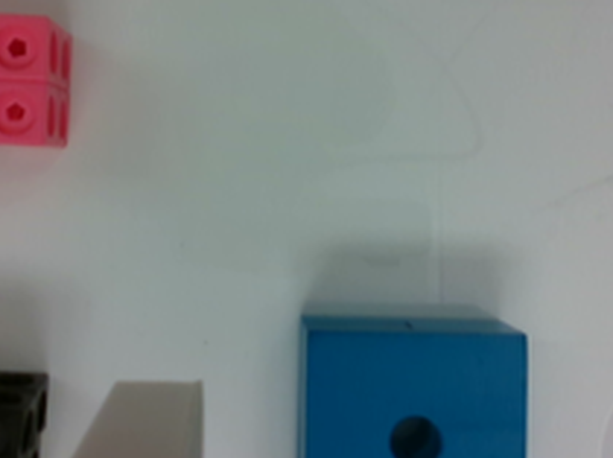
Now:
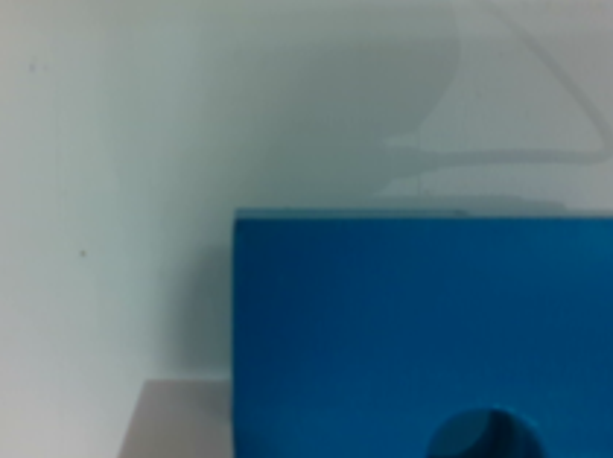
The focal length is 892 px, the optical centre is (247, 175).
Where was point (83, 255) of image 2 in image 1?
[208, 339]
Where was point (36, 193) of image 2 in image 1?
[184, 307]
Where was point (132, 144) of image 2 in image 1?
[235, 281]
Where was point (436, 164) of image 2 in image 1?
[397, 294]
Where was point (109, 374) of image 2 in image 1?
[221, 403]
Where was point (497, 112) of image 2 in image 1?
[431, 267]
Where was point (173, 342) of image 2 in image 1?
[255, 387]
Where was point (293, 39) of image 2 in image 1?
[321, 227]
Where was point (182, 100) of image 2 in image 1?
[262, 258]
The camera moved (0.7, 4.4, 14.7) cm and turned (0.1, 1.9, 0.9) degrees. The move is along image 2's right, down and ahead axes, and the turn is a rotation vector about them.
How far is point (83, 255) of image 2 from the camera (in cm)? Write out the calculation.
Same point in image 1: (208, 339)
Lens distortion: small
Corrected for the turn = (208, 339) rotated by (-0.1, -1.9, -0.9) degrees = (181, 342)
Shift in x = 181 − 83 = 98 px
Pixels from centre = 181 − 247 = -66 px
Depth = (focal length × move right − pixels from centre × move ahead) / shift = (892 × 0.7 − (-66) × 14.7) / 98 = (624.4 − (-970.2)) / 98 = 1594.6 / 98 = 16.3 cm
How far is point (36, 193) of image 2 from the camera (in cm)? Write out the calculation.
Same point in image 1: (184, 307)
Lens distortion: small
Corrected for the turn = (184, 307) rotated by (-0.1, -1.9, -0.9) degrees = (156, 310)
Shift in x = 156 − 36 = 120 px
Pixels from centre = 156 − 247 = -91 px
Depth = (focal length × move right − pixels from centre × move ahead) / shift = (892 × 0.7 − (-91) × 14.7) / 120 = (624.4 − (-1337.7)) / 120 = 1962.1 / 120 = 16.4 cm
